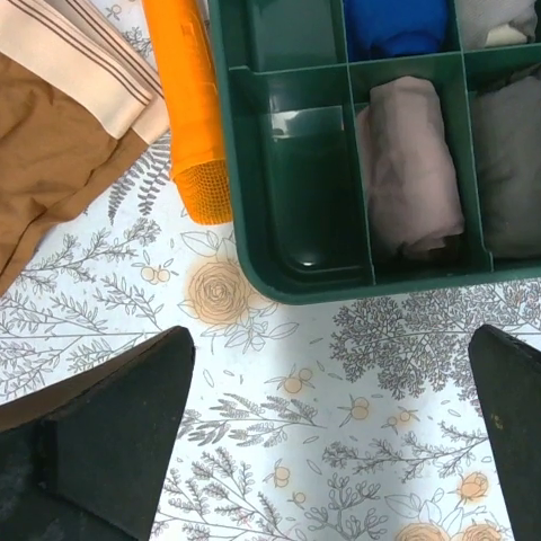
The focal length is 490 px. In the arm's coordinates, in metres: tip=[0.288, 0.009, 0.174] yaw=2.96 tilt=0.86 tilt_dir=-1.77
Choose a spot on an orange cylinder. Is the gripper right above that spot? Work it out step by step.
Orange cylinder: pixel (204, 177)
Spot straight below the gripper: (330, 300)
Offset right in the image ≈ -0.070 m
Offset up in the image ≈ 0.073 m
Image right, in the arm's axes = (cos(yaw), sin(yaw)) = (cos(2.96), sin(2.96)) = (-0.984, 0.181)
Image up, in the arm's axes = (-sin(yaw), cos(yaw)) = (-0.181, -0.984)
Move = offset right · image right + offset up · image up = -0.070 · (-0.984, 0.181) + 0.073 · (-0.181, -0.984) = (0.056, -0.085) m
New position = tip + move = (0.288, 0.009) + (0.056, -0.085) = (0.344, -0.076) m
Distance to move = √(0.056² + (-0.085)²) = 0.102 m
Lined up (within 0.02 m)? 0.102 ≥ 0.02, so no
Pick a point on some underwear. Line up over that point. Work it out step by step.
Underwear: pixel (8, 112)
Spot straight below the gripper: (330, 300)
Offset right in the image ≈ -0.195 m
Offset up in the image ≈ 0.118 m
Image right, in the arm's axes = (cos(yaw), sin(yaw)) = (cos(2.96), sin(2.96)) = (-0.984, 0.181)
Image up, in the arm's axes = (-sin(yaw), cos(yaw)) = (-0.181, -0.984)
Move = offset right · image right + offset up · image up = -0.195 · (-0.984, 0.181) + 0.118 · (-0.181, -0.984) = (0.171, -0.151) m
New position = tip + move = (0.288, 0.009) + (0.171, -0.151) = (0.459, -0.142) m
Distance to move = √(0.171² + (-0.151)²) = 0.228 m
Already lined up (within 0.02 m)? 0.228 ≥ 0.02, so no
